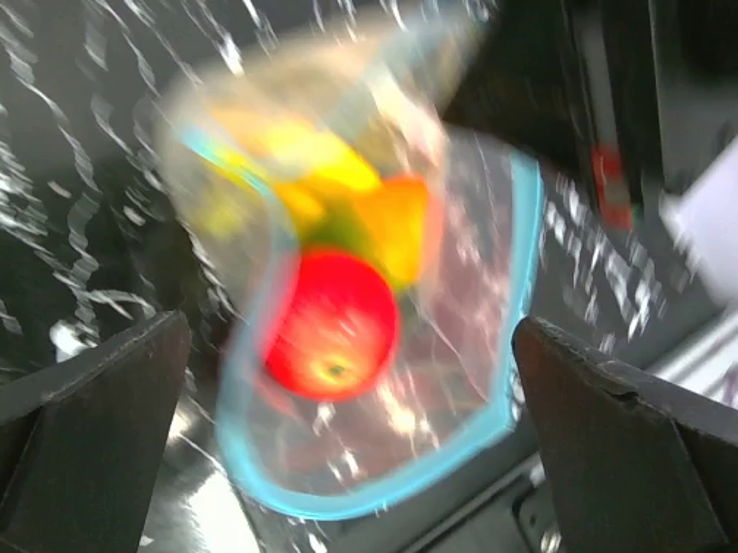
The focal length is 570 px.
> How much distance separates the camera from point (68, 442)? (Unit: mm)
90
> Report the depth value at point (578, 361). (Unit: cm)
11.2
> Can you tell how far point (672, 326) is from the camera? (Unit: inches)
22.8
